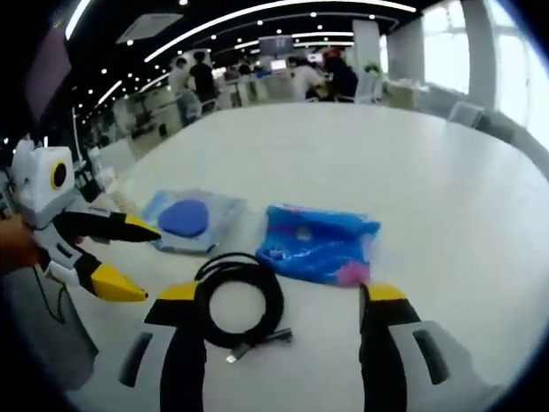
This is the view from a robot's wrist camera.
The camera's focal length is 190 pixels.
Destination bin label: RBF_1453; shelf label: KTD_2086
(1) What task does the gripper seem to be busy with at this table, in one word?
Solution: Grasping
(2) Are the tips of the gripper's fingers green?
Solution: No, they're yellow.
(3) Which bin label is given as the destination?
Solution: The destination bin label is RBF_1453.
(4) Do you think the blue crinkled packet located at 318,243 or the white tabletop located at 417,171 is closer to the camera? Tell me briefly.
Solution: The blue crinkled packet is nearer.
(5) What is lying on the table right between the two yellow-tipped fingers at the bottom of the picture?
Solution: It is a coiled black cable.
(6) Out of the surface at 282,59 and the surface at 329,138, which one is the farther away? Tell me briefly.
Solution: I'd go with the surface at 282,59.
